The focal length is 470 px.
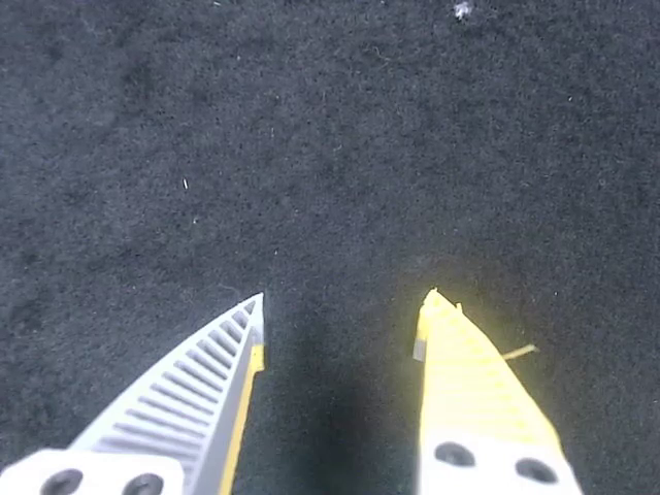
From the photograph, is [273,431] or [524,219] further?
[524,219]

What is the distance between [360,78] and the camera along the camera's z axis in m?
0.17

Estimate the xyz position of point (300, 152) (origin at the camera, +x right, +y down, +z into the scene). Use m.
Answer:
(-0.006, -0.031, 0.165)

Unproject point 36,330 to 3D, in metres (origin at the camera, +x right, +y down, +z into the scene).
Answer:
(-0.087, 0.028, 0.146)

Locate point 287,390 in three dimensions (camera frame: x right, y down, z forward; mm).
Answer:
(-11, 50, 157)

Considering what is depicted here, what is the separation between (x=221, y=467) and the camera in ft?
0.27

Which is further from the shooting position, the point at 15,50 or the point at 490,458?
the point at 15,50

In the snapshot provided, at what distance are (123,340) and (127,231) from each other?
0.115 feet

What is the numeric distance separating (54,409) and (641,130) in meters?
0.24

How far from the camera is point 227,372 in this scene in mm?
97

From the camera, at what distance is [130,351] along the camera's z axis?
0.15 m

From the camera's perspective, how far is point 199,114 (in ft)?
0.52

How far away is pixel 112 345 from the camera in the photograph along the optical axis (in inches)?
5.87

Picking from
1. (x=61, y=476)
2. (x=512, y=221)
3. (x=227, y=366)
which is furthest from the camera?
(x=512, y=221)

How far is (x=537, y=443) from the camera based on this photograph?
82 millimetres

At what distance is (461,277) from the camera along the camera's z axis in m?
0.17

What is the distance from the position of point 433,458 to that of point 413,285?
0.308 feet

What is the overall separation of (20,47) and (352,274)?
0.432ft

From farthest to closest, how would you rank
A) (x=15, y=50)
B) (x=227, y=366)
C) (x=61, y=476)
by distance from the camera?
1. (x=15, y=50)
2. (x=227, y=366)
3. (x=61, y=476)

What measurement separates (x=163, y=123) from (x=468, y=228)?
11.4cm

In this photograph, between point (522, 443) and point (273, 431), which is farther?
point (273, 431)

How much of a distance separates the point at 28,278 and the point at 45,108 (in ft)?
0.18

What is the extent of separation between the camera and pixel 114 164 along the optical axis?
0.15 metres
